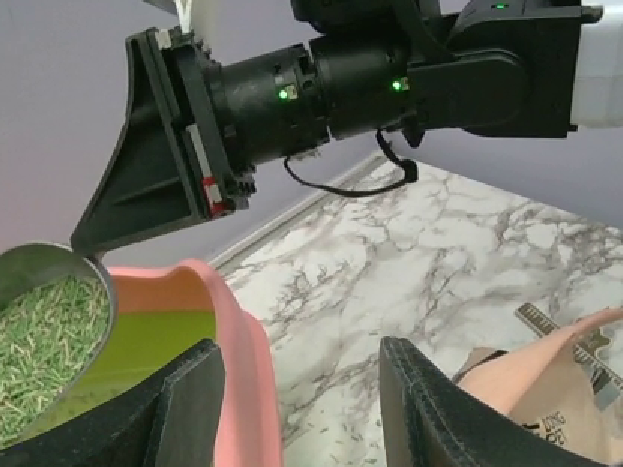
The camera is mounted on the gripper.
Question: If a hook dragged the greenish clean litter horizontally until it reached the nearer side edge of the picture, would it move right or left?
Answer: left

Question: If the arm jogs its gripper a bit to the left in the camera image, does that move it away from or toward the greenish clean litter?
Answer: toward

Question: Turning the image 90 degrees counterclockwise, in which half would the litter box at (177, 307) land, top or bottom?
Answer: bottom

